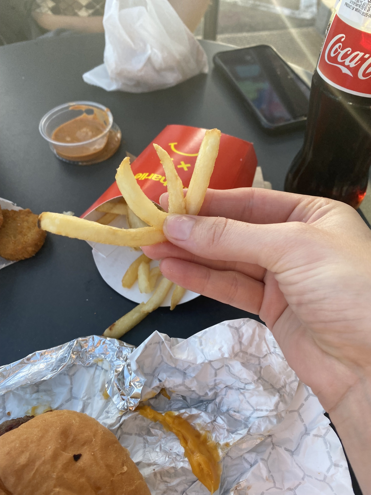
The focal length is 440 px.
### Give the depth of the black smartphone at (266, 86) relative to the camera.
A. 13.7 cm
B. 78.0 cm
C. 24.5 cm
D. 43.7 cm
D. 43.7 cm

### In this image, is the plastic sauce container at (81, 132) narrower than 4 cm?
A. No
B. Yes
A. No

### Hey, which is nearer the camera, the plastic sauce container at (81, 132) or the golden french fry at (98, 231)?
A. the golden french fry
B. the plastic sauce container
A. the golden french fry

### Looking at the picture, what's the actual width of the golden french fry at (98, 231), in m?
0.008 m

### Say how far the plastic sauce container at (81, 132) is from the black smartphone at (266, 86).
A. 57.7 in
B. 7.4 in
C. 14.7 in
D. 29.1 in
B. 7.4 in

